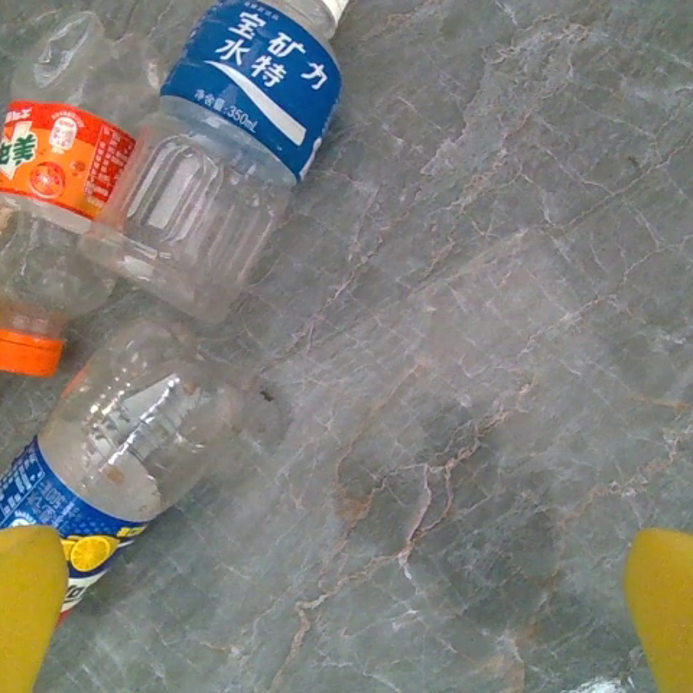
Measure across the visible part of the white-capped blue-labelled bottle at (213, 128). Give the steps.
True size: about 6.2 cm
Endpoints: (162, 101), (304, 176)
Apparent size = sqrt((304 - 162)^2 + (176 - 101)^2) = 161 px
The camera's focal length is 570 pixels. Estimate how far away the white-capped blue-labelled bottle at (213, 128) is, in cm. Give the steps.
Distance from the camera = focal length * true size / apparent size = 570 * 6.2 / 161 = 22.0 cm
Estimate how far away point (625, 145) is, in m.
0.238
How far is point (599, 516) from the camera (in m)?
0.217
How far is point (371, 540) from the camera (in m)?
0.233
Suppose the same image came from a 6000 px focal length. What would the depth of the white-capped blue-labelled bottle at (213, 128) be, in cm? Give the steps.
Distance from the camera = focal length * true size / apparent size = 6000 * 6.2 / 161 = 231.1 cm
